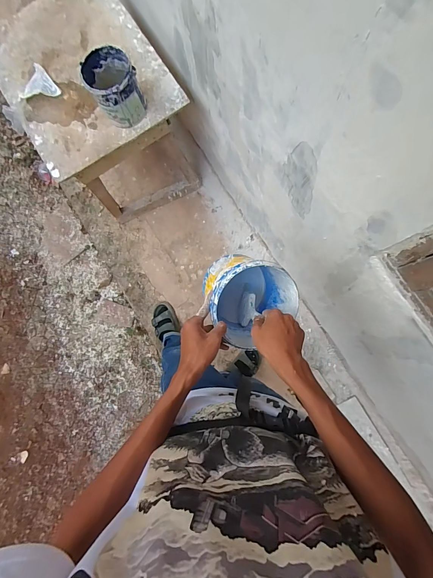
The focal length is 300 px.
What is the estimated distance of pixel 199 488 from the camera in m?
0.305

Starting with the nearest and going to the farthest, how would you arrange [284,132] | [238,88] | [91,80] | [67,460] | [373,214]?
1. [373,214]
2. [284,132]
3. [238,88]
4. [91,80]
5. [67,460]

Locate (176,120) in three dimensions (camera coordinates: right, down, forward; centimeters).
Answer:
(-20.5, -86.7, 152.1)

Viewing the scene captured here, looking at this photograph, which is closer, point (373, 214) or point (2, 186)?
point (373, 214)

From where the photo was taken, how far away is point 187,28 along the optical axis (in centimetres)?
87.9

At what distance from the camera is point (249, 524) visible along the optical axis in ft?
0.877

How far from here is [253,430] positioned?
0.412 metres

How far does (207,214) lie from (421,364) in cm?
112.0

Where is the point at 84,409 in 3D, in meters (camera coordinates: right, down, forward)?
(-0.686, 0.623, 1.534)

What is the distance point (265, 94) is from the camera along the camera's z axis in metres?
0.690

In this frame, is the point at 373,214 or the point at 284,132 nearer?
the point at 373,214

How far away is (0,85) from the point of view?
110.2cm

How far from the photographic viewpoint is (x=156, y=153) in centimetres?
155.1

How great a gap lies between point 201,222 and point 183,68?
2.099 ft

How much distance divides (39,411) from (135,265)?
910 mm

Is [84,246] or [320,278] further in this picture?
[84,246]

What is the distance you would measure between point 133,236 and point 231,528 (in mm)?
1456

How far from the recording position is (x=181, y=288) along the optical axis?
150.0cm

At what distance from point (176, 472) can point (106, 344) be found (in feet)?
4.432

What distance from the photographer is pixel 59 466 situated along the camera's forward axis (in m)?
1.511

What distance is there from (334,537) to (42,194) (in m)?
2.015

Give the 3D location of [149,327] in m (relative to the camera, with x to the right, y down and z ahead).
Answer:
(-0.341, 0.198, 1.511)

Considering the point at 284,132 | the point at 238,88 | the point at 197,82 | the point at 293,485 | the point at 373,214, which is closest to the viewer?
the point at 293,485
